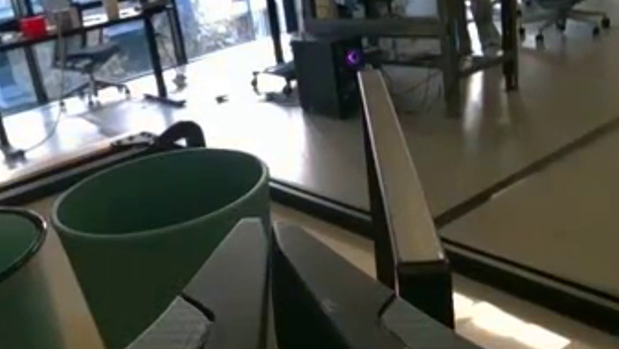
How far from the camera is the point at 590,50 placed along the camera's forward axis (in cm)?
372.2

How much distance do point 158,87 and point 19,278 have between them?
386.1cm

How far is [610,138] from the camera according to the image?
2.55 meters

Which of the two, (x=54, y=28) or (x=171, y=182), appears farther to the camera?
(x=54, y=28)

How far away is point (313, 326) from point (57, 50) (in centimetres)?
406.7

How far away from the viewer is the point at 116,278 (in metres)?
0.21

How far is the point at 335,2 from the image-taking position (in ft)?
11.41

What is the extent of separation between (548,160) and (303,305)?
8.209 ft

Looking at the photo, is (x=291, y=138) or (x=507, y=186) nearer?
(x=507, y=186)

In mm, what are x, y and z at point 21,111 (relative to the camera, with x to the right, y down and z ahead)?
(-1926, -421, 3754)

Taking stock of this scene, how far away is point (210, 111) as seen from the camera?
11.755 feet

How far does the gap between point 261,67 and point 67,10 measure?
1364mm

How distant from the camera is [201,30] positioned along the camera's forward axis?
446.7cm

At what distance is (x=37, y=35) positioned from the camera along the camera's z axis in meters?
3.42

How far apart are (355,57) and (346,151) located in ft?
2.29

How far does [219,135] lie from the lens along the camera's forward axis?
3.14 m

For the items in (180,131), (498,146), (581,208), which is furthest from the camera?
(498,146)

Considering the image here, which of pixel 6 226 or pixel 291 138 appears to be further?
pixel 291 138

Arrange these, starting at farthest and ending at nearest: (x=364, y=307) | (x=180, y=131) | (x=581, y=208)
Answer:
1. (x=581, y=208)
2. (x=180, y=131)
3. (x=364, y=307)

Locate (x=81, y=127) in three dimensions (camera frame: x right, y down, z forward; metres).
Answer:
(-1.387, -0.284, 3.477)

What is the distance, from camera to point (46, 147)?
3187mm

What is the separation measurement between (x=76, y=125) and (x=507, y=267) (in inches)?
135.46

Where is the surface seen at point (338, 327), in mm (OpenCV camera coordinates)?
(3, 17, 69)
